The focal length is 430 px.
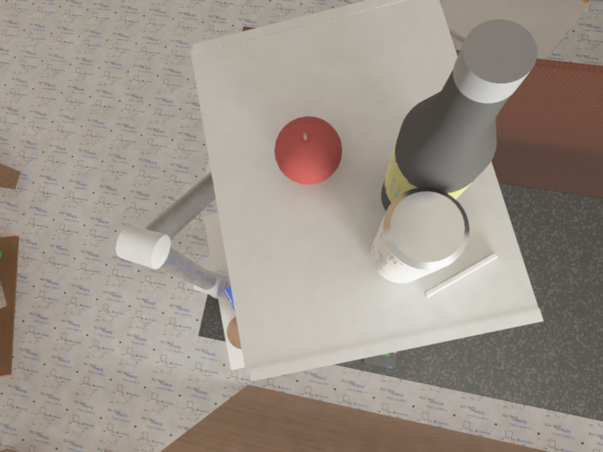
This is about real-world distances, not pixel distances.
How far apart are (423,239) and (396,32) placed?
0.273 metres

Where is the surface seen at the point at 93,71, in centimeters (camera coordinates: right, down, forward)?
(-112.4, -83.5, 230.4)

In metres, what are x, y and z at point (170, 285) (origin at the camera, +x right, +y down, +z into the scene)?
(-0.622, 0.285, 2.032)

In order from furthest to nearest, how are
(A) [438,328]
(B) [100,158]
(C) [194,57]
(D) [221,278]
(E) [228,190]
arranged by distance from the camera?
(B) [100,158] → (D) [221,278] → (C) [194,57] → (E) [228,190] → (A) [438,328]

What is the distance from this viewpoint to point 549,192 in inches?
42.38

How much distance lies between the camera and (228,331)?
3.553 ft

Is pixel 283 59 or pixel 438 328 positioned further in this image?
pixel 283 59

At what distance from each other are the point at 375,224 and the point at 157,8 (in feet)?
7.973

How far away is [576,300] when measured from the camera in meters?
1.021

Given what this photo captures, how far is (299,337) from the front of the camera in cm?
39.0

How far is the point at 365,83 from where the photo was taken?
432 millimetres

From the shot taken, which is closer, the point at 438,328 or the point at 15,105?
the point at 438,328

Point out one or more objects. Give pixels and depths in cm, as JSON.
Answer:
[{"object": "can", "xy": [419, 235], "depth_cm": 26.4}, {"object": "bottle", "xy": [461, 114], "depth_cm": 20.9}]

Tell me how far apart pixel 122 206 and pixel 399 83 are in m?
1.974

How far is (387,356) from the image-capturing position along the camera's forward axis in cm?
101.4

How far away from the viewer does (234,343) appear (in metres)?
1.076

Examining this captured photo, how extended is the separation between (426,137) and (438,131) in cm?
1.1

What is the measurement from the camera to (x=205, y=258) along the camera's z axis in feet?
6.696
